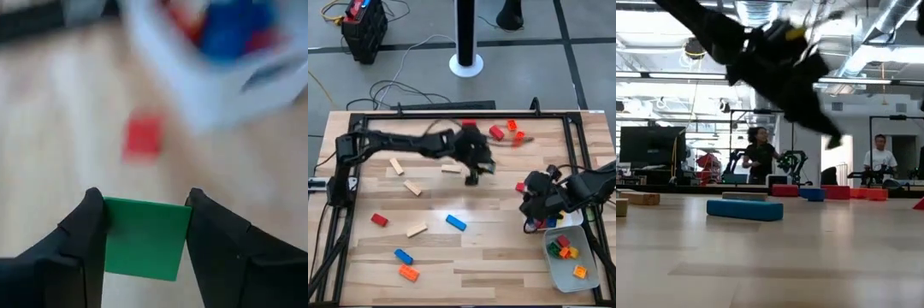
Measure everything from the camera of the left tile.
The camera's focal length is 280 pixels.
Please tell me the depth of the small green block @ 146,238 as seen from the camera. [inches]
The small green block @ 146,238 sits about 3.9 in away.
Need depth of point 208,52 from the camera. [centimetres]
It's about 25.2 cm away.
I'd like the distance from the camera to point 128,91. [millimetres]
It's roughly 303 mm from the lens.
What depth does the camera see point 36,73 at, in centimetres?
It's about 32.3 cm away.
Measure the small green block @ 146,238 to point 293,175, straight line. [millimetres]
It comes to 188 mm.
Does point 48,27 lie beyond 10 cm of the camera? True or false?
true
